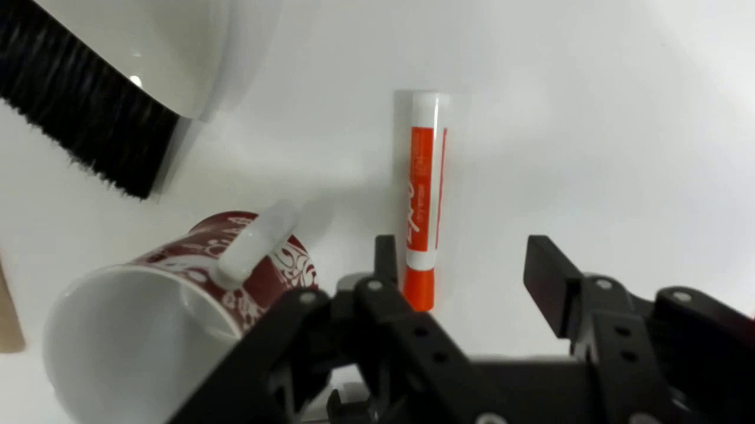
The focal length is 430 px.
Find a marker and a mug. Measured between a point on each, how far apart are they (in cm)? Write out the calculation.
Marker: at (424, 188), depth: about 22.0 cm
Mug: at (158, 305), depth: about 23.5 cm
Offset in the image plane: about 15.6 cm
Depth offset = 23.5 - 22.0 = 1.5 cm
Total distance = sqrt(offset in the image plane^2 + depth offset^2) = sqrt(15.6^2 + 1.5^2) = 15.7 cm
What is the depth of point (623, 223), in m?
0.23
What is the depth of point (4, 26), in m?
0.22
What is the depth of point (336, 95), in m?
0.23
